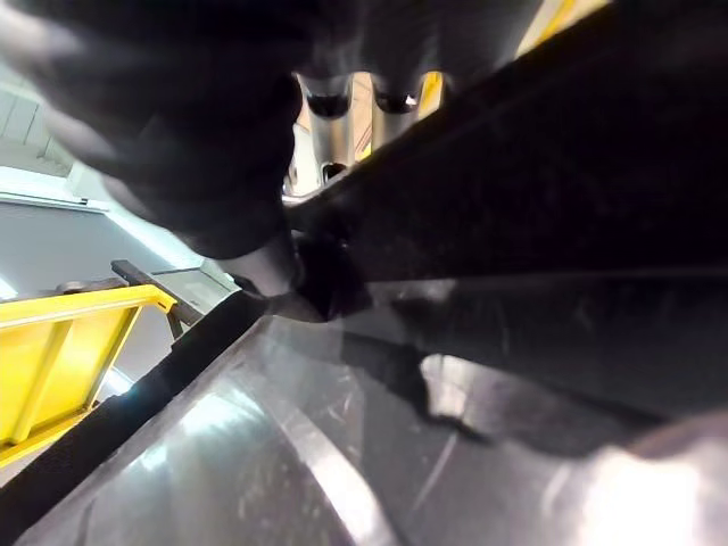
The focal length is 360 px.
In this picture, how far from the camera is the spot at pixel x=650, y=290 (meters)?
0.067m
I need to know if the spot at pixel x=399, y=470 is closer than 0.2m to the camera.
yes
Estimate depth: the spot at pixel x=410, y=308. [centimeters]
11.1cm
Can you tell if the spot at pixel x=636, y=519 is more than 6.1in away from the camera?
no
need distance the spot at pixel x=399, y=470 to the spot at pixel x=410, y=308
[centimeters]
4.6cm
